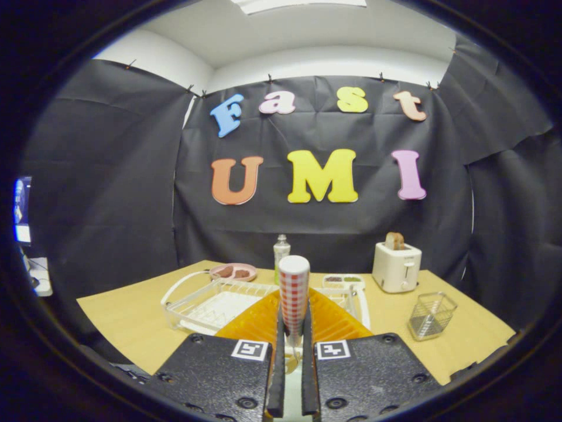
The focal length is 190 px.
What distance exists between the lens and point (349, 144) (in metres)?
0.894

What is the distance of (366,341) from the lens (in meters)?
0.053

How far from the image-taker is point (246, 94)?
1075mm

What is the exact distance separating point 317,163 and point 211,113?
2.880 ft

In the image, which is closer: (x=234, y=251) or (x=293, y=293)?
(x=293, y=293)

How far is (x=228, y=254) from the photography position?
3.195ft

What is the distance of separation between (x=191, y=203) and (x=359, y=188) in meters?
0.921

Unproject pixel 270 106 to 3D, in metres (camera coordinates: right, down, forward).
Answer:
(-0.083, -0.746, 1.010)

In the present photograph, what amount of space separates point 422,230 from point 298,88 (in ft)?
4.058

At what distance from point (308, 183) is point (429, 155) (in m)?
0.728

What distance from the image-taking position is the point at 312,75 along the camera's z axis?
0.968 metres

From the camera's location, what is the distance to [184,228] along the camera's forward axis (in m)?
1.031

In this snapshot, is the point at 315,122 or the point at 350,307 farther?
the point at 315,122

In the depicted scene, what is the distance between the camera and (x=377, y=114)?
2.824ft

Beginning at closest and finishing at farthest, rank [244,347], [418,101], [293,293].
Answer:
[244,347] → [293,293] → [418,101]

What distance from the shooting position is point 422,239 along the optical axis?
76.1 centimetres

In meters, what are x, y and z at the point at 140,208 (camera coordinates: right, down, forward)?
(-0.783, -0.020, 0.823)

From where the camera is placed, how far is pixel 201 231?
1.012m

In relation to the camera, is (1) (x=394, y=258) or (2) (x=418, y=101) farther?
(2) (x=418, y=101)

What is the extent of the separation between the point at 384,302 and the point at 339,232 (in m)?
0.479

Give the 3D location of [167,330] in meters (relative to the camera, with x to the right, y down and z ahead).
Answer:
(-0.263, 0.297, 0.272)

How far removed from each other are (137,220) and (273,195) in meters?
0.783

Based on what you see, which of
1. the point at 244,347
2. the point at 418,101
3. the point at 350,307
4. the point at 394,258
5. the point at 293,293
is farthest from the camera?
the point at 418,101
